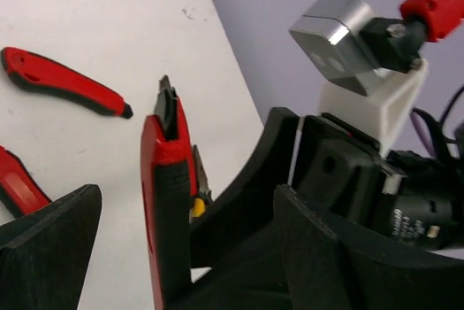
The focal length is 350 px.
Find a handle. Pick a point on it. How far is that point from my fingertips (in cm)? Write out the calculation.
Where the fingertips would meet: at (186, 192), depth ≈ 14.9 cm
Handle: at (33, 72), depth ≈ 33.8 cm
Ahead = object depth - fingertip depth = 33.8 - 14.9 = 18.9 cm
Right of the fingertips ≈ -15.9 cm
Down from the fingertips ≈ -9.7 cm
Straight-line distance = √(ahead² + right² + down²) = √(18.9² + (-15.9)² + (-9.7)²) = 26.5 cm
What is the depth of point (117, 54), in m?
0.452
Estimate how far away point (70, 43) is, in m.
0.403
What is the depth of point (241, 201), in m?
0.201
